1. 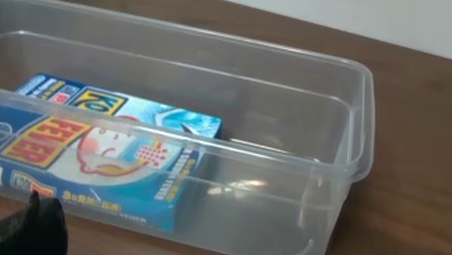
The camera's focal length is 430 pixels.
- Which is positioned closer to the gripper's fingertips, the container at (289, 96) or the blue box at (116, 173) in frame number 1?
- the blue box
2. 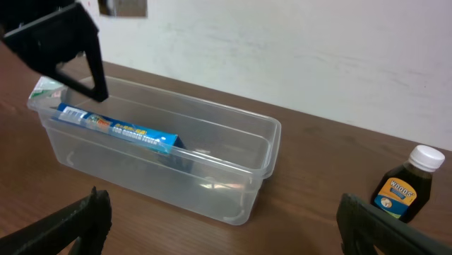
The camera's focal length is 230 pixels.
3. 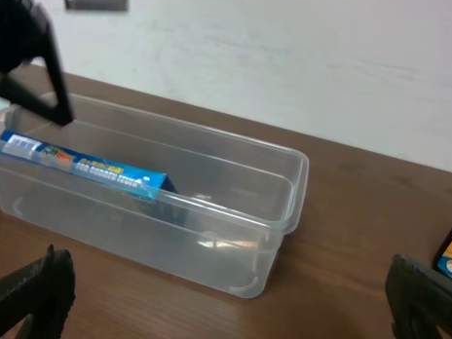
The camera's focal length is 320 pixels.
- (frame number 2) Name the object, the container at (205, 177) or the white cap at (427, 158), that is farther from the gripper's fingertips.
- the white cap
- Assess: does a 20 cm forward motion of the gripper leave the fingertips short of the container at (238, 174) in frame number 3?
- yes
